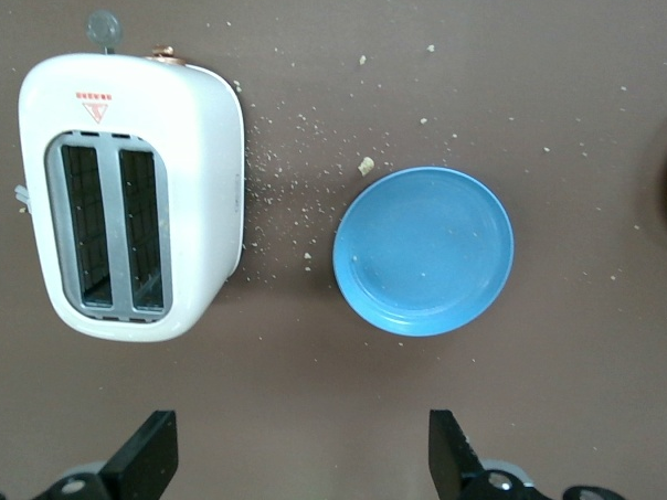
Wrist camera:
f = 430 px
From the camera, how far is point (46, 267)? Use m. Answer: Around 0.330 m.
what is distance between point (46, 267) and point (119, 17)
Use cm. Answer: Approximately 25.9 cm.
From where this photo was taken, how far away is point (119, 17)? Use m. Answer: It's about 0.419 m away.
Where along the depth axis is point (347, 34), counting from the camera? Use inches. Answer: It's about 16.7 in away.
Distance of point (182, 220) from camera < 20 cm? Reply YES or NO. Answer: NO.
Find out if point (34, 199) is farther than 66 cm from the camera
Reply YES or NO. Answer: NO.
